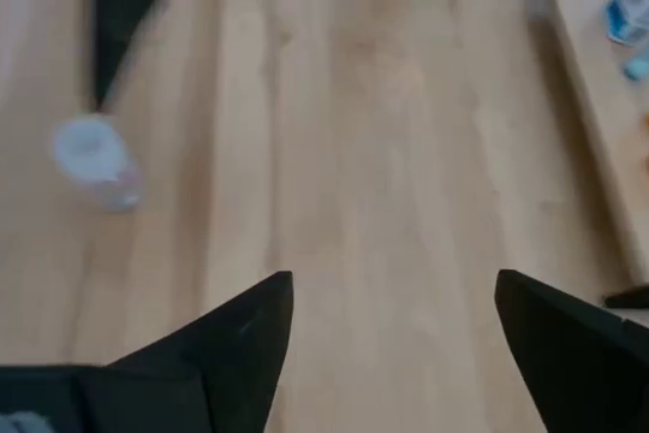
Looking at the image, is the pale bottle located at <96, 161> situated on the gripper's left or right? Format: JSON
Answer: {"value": "left"}
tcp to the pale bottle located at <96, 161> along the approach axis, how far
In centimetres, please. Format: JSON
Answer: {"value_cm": 11.5}
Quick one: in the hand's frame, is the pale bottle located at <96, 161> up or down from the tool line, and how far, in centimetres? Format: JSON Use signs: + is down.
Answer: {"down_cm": -1.0}
